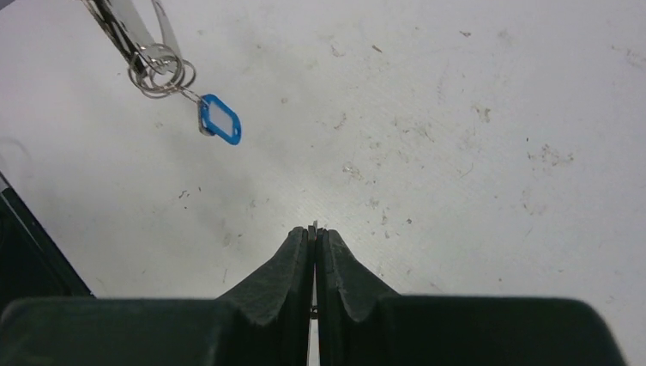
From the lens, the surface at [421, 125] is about 34.6 cm away.
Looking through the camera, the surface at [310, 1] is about 41.9 cm away.
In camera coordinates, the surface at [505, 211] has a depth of 30.8 cm.
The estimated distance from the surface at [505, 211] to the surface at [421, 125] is 10.5 cm.
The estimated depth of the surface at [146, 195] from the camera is 33.8 cm.
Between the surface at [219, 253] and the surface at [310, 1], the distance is 29.3 cm.
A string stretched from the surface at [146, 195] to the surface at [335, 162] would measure 17.5 cm.
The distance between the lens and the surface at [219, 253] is 31.1 cm.
